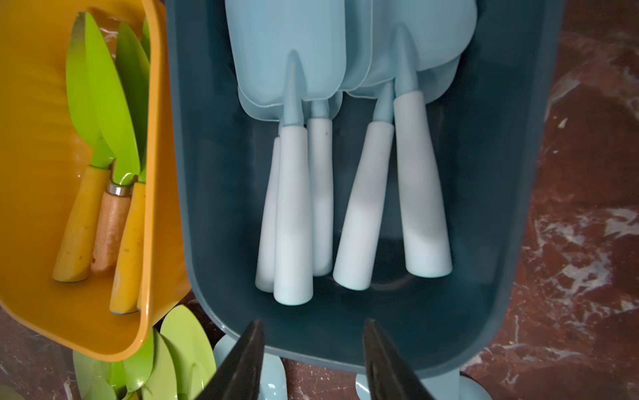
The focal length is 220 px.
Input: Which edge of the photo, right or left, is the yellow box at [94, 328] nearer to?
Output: left
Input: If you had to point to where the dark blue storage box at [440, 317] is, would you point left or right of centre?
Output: right
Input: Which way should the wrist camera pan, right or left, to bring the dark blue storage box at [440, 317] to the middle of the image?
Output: right
